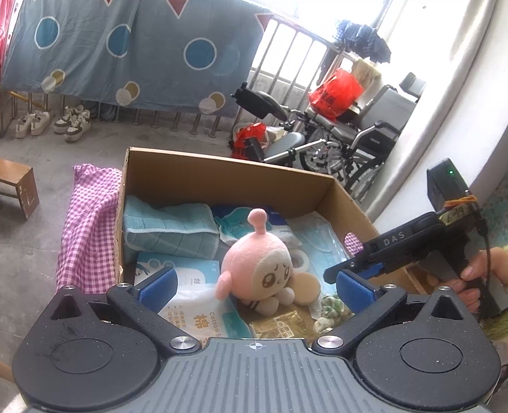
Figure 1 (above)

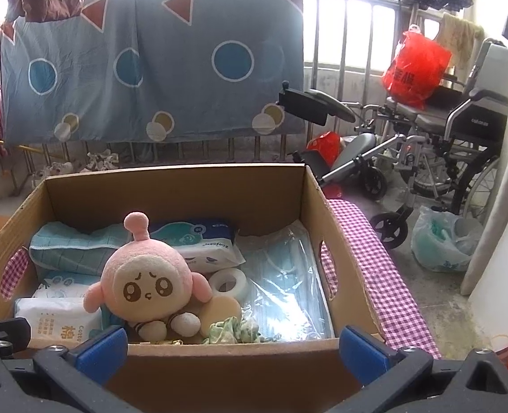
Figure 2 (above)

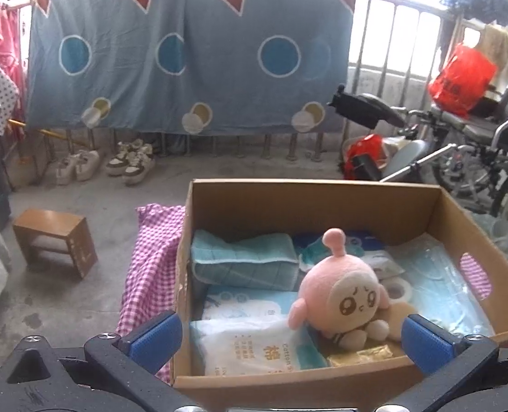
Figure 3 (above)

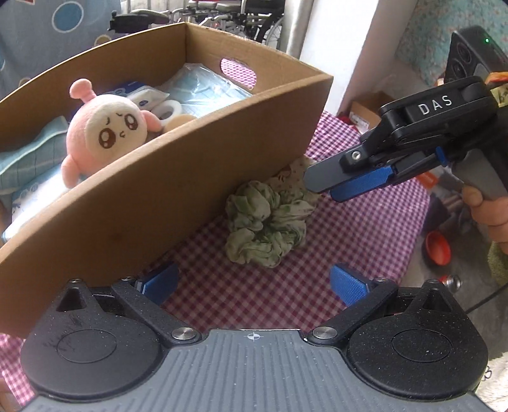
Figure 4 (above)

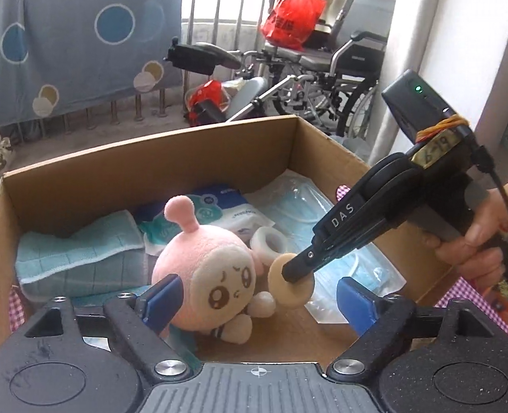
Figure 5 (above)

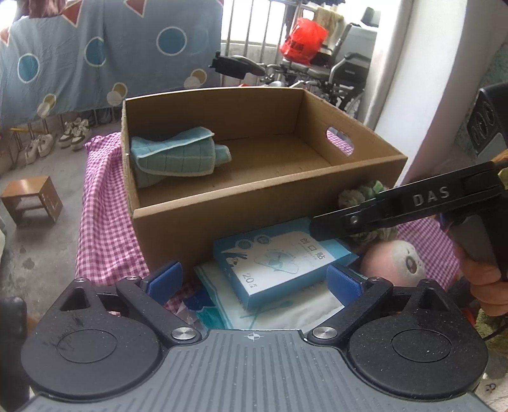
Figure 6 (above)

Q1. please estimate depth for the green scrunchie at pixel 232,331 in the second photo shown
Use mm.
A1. Around 268 mm

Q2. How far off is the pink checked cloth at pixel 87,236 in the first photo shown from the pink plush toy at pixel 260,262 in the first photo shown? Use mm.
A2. Around 208 mm

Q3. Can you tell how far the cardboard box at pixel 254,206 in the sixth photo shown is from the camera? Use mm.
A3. Around 198 mm

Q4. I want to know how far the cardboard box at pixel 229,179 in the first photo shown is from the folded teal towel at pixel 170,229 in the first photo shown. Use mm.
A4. Around 121 mm

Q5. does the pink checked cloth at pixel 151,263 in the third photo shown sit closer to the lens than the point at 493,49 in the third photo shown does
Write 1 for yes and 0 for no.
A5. 1

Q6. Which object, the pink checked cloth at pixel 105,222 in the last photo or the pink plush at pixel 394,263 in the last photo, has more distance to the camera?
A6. The pink checked cloth

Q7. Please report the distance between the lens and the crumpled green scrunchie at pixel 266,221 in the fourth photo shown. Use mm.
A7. Around 206 mm

